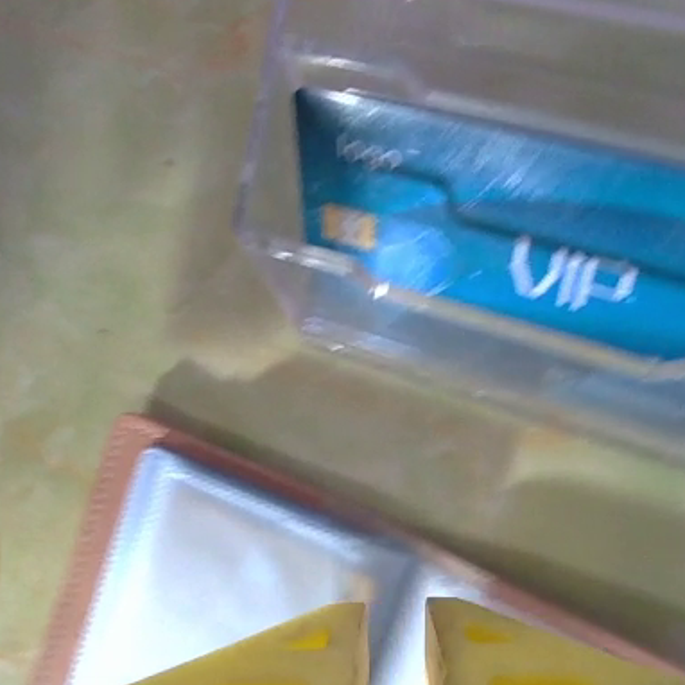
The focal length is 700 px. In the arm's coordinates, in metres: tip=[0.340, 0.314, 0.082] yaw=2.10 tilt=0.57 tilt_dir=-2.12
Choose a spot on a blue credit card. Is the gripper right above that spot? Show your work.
Blue credit card: pixel (642, 257)
Going straight down, the gripper lands at: (480, 539)
Gap right in the picture ≈ 0.035 m
Gap up in the picture ≈ 0.054 m
Picture right, in the arm's axes = (cos(yaw), sin(yaw)) = (cos(2.10), sin(2.10)) = (-0.505, 0.863)
Picture up, in the arm's axes = (-sin(yaw), cos(yaw)) = (-0.863, -0.505)
Move = gap right · picture right + gap up · picture up = 0.035 · (-0.505, 0.863) + 0.054 · (-0.863, -0.505) = (-0.064, 0.003) m
Target = tip + move = (0.340, 0.314) + (-0.064, 0.003) = (0.276, 0.317) m
Length of the move = √((-0.064)² + 0.003²) = 0.064 m
Lined up (within 0.02 m)? 0.064 ≥ 0.02, so no
